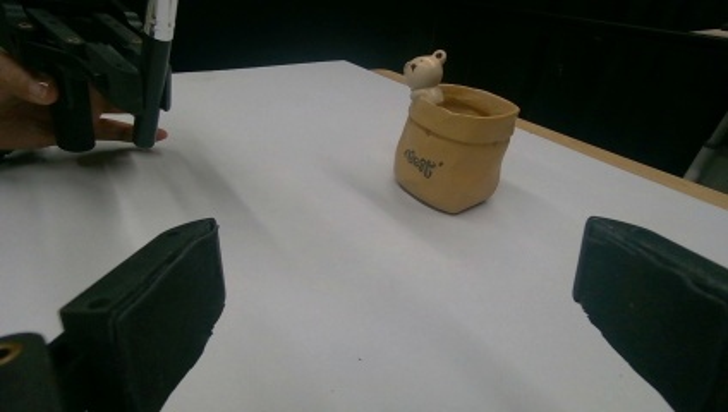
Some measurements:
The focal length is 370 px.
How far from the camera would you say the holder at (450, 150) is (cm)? 25.9 cm or so.
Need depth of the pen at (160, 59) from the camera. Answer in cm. Close to 18.2 cm.
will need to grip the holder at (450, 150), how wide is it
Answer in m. I'd estimate 0.075 m.
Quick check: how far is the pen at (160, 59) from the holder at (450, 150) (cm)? About 18.1 cm apart.
